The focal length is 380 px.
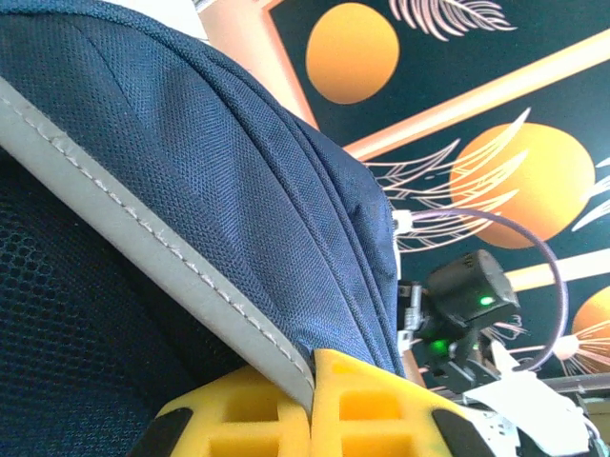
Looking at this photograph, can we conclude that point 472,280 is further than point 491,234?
No

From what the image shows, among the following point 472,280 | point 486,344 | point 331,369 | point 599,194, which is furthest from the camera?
point 599,194

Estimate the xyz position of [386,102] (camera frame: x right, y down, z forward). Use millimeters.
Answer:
(160, -247, 723)

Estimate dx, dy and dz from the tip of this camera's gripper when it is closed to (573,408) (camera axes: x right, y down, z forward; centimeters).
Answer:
(34.1, 19.2, 38.0)

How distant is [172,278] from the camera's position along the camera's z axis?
0.07 m

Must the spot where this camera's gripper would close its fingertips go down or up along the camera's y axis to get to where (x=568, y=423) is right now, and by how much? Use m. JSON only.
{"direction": "down", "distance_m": 0.199}

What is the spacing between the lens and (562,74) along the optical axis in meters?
0.60

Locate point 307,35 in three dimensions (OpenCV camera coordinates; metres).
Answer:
(0.008, -0.384, 0.738)

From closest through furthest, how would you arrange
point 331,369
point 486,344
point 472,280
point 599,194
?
point 331,369 < point 472,280 < point 486,344 < point 599,194

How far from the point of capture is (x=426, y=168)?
73.2cm

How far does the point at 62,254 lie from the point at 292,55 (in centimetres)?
76.4

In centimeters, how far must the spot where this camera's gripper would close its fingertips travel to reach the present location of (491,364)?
39.8

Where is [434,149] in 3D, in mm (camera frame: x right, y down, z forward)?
(249, -156, 716)

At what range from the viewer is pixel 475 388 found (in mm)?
409

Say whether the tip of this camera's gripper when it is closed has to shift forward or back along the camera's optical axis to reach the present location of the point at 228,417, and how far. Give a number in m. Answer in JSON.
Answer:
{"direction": "back", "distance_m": 0.028}

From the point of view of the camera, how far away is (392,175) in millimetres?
762

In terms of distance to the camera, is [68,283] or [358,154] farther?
[358,154]

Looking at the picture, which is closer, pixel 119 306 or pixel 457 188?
pixel 119 306

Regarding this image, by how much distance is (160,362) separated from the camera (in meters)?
0.09

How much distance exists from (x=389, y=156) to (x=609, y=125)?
0.36m

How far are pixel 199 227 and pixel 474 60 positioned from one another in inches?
28.04

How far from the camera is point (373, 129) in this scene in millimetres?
748

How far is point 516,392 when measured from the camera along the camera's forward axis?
426 millimetres

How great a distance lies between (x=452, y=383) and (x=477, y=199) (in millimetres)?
421

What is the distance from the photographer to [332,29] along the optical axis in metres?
0.72

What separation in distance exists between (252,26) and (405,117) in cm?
36.6

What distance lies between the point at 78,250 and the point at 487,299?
1.135 feet
